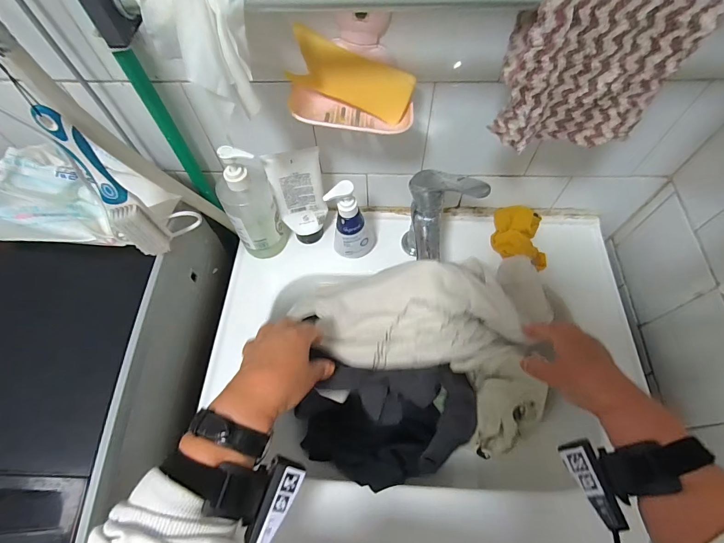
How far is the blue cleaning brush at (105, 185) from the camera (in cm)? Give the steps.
Opposite edges: (30, 107), (163, 253)
Actual span parallel to the image plane: about 19.7 cm
Span in pixels = sqrt((163 - 30)^2 + (253 - 107)^2) = 197 px
Focal length: about 370 px
Depth = focal length * actual span / span in pixels = 370 * 19.7 / 197 = 37.0 cm
